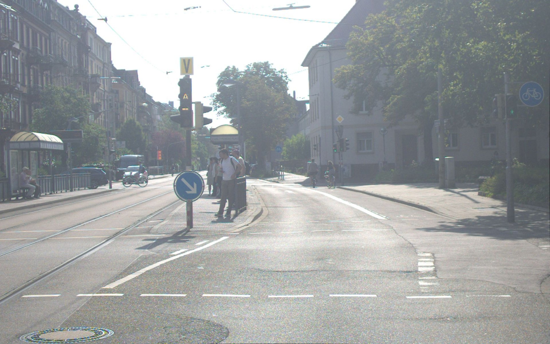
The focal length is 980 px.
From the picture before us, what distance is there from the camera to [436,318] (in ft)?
30.8

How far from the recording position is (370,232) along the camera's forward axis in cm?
2096

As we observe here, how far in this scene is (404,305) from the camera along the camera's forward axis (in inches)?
403

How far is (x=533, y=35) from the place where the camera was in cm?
3049

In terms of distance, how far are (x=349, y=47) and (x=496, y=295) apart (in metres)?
66.2

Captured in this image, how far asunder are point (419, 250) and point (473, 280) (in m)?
3.97

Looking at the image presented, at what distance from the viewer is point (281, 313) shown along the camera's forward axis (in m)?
9.65

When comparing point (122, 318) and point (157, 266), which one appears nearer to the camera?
point (122, 318)

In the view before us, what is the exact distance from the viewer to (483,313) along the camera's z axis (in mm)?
9665

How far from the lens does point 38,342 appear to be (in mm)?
8175

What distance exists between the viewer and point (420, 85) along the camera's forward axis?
5578cm

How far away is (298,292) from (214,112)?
1104 centimetres

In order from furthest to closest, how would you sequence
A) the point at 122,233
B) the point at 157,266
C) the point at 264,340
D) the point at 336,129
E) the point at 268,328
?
the point at 336,129, the point at 122,233, the point at 157,266, the point at 268,328, the point at 264,340

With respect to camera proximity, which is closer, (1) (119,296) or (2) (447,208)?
(1) (119,296)

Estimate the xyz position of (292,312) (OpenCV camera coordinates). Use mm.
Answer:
(191, 1392, 9560)

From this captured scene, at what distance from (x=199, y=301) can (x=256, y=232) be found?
10.5m

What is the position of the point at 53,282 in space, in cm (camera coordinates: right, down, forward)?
(-277, 142, 1234)

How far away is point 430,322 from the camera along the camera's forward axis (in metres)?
9.22

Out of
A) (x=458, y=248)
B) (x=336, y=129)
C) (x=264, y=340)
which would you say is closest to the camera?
(x=264, y=340)

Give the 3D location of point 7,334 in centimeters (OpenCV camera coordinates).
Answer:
(-233, 144, 859)

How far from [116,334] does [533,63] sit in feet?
70.5

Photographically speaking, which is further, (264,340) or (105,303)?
(105,303)

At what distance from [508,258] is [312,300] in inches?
205
